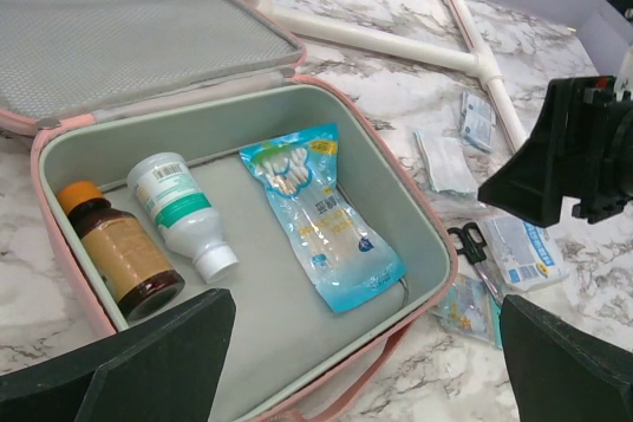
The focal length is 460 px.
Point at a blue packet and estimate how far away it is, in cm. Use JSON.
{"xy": [326, 226], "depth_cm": 42.0}
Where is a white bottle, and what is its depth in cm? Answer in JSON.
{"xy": [183, 214], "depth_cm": 33.4}
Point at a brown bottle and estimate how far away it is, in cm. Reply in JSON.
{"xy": [118, 250], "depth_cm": 30.2}
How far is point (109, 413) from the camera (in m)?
0.084
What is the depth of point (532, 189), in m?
0.343
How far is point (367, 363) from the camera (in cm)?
40.4
